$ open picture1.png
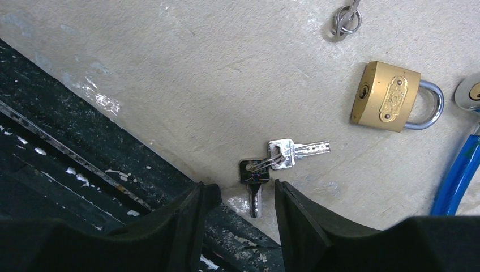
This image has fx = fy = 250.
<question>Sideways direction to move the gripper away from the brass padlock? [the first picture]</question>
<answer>left</answer>
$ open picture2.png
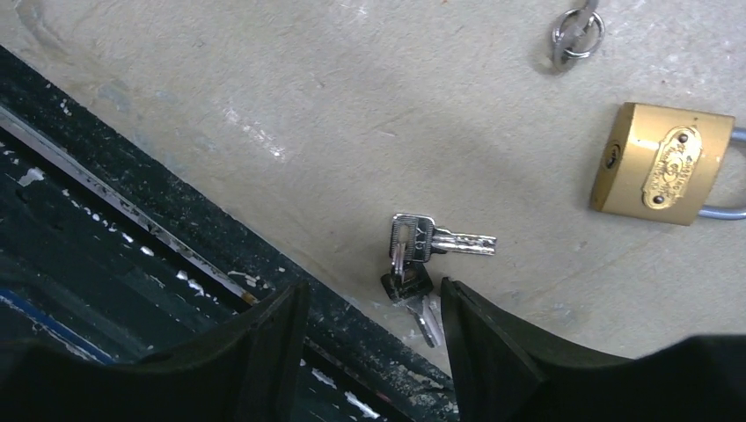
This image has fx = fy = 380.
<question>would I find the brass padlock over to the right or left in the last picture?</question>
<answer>right</answer>
